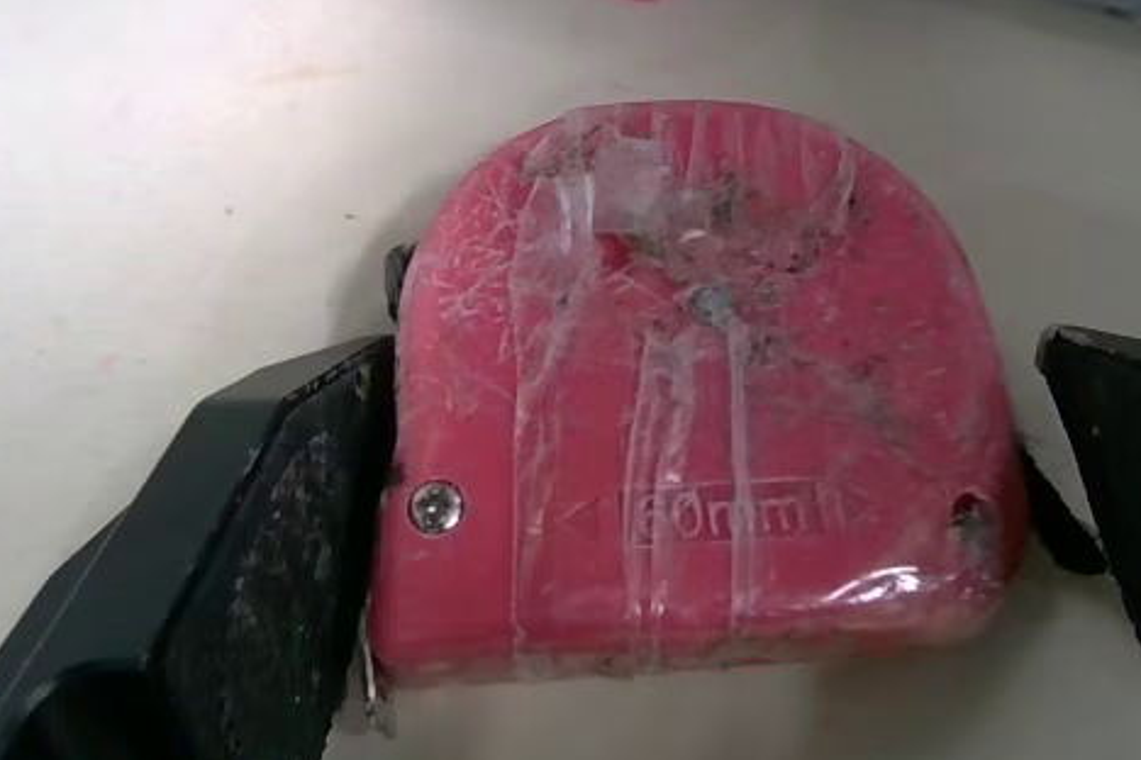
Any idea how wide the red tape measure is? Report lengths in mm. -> 55
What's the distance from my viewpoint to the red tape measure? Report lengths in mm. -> 86
